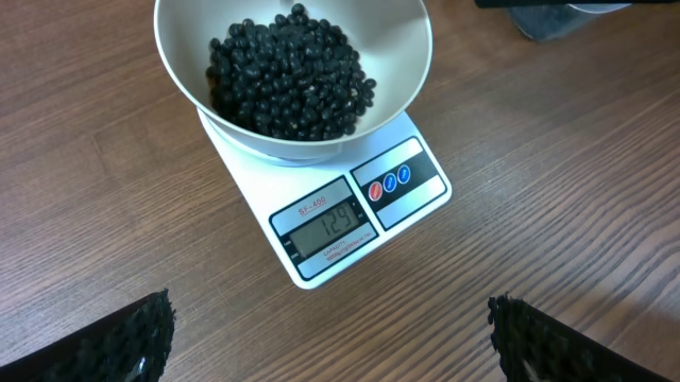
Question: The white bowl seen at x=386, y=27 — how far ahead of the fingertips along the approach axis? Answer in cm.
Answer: ~21.7 cm

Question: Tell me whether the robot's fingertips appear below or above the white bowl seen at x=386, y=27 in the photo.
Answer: below

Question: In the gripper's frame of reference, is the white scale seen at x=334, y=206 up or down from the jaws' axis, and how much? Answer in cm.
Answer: down by 5.5 cm

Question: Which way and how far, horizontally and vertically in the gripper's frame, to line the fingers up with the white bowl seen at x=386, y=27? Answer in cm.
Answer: right by 3.4 cm, up by 7.0 cm

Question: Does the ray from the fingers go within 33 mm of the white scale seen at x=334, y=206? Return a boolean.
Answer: false

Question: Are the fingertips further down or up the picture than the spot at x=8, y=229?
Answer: down

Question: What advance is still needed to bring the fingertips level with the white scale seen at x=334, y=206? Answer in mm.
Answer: ~163 mm

